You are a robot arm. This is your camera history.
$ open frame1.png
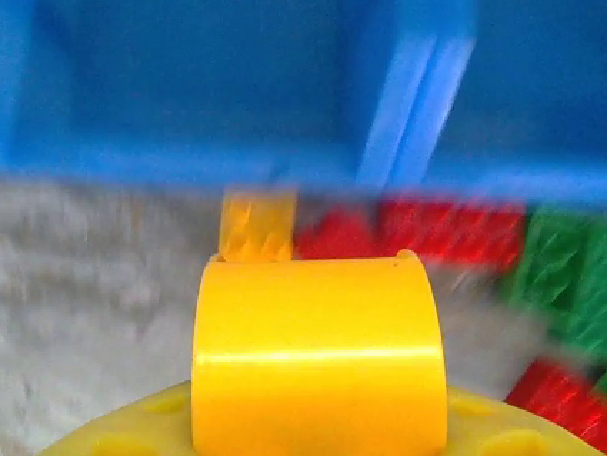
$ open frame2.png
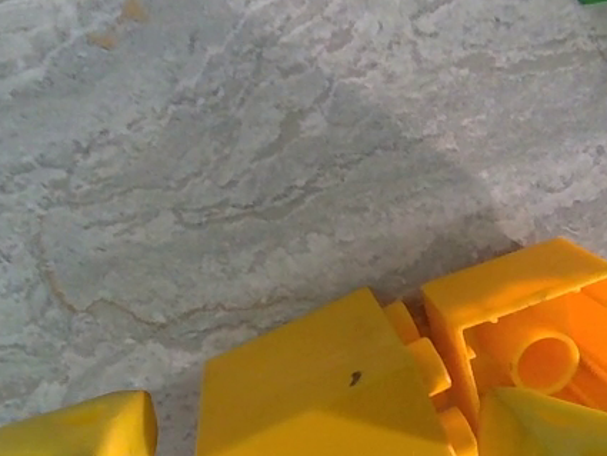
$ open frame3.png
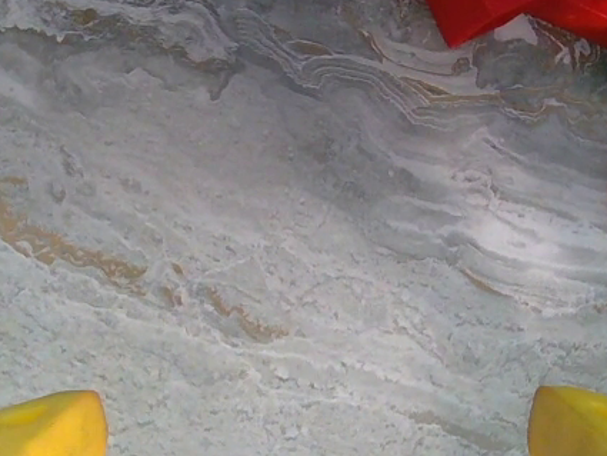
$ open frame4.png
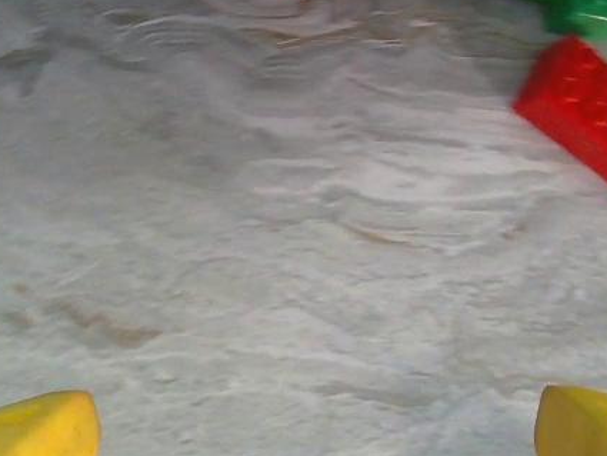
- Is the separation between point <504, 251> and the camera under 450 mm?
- yes
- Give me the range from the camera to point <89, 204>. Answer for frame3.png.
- about 190 mm
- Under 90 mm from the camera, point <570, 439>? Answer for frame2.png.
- yes
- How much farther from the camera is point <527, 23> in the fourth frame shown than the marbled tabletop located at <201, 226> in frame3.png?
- 34 mm
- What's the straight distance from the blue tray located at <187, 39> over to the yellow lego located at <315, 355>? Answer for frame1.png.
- about 227 mm
